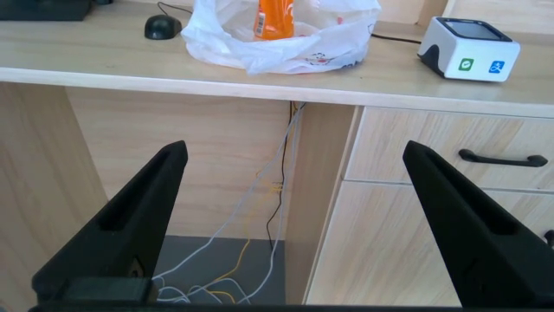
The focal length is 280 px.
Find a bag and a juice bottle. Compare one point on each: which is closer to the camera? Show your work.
Bag: at (325, 48), depth ≈ 38.5 cm
Juice bottle: at (273, 25), depth ≈ 45.8 cm
Depths: 38.5 < 45.8
Answer: bag
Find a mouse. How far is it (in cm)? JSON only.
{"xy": [162, 27], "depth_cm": 49.1}
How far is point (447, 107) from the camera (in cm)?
38.8
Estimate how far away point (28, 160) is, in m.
0.752
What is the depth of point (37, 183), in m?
0.787
